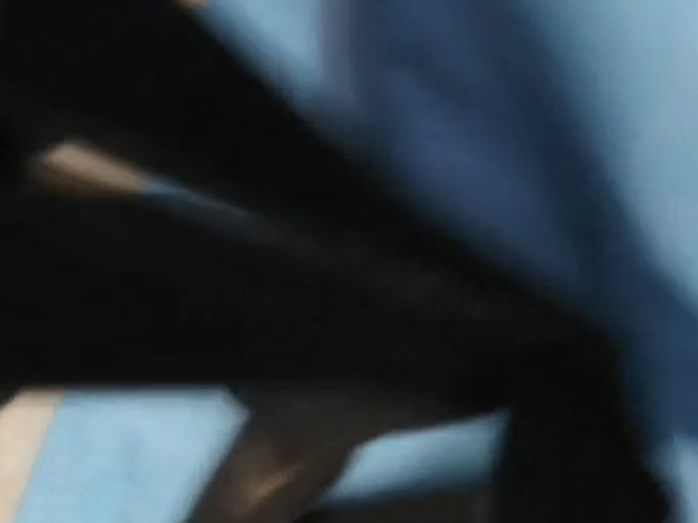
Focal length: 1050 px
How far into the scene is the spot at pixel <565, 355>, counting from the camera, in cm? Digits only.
10.5
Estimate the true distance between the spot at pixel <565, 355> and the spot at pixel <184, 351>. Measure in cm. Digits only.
3.9
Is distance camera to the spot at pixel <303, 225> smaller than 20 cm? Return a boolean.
True
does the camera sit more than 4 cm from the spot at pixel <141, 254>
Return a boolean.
True
